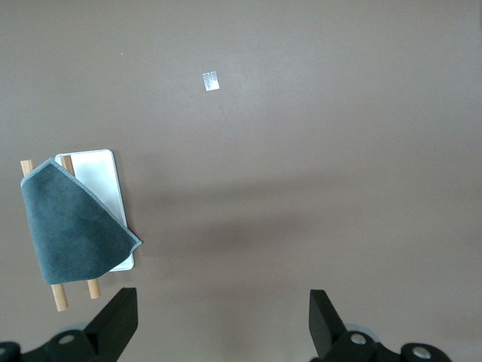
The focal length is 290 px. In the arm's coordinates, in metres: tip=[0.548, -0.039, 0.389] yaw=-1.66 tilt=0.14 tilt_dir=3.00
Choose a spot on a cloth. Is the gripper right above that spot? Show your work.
Cloth: pixel (80, 240)
Spot straight below the gripper: (239, 170)
Offset right in the image ≈ -0.250 m
Offset up in the image ≈ -0.088 m
Image right, in the arm's axes = (cos(yaw), sin(yaw)) = (cos(-1.66), sin(-1.66)) = (-0.089, -0.996)
Image up, in the arm's axes = (-sin(yaw), cos(yaw)) = (0.996, -0.089)
Move = offset right * image right + offset up * image up = -0.250 * (-0.089, -0.996) + (-0.088) * (0.996, -0.089) = (-0.065, 0.257) m
New position = tip + move = (0.548, -0.039) + (-0.065, 0.257) = (0.483, 0.218) m
Length of the move = sqrt((-0.065)^2 + 0.257^2) = 0.265 m
Lined up (within 0.02 m)? 0.265 >= 0.02, so no
